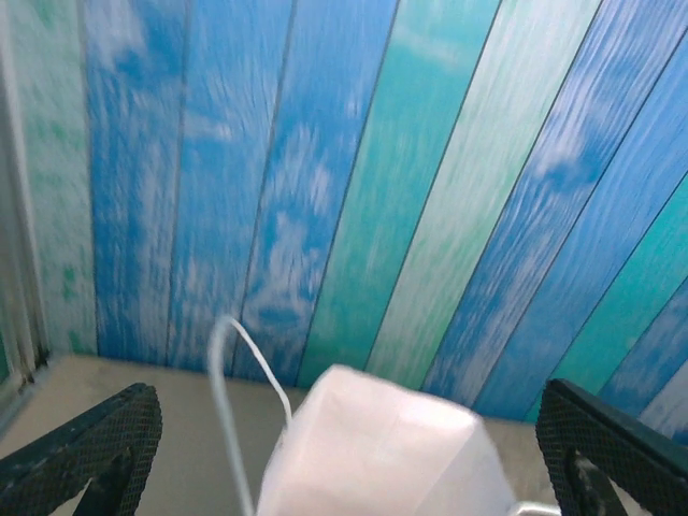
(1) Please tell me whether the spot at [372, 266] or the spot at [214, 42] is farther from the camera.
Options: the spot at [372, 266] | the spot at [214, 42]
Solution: the spot at [372, 266]
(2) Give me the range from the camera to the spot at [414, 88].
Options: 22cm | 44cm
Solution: 44cm
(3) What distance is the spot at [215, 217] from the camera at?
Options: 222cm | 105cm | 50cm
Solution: 50cm
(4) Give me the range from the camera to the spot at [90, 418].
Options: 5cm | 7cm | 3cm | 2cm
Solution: 7cm
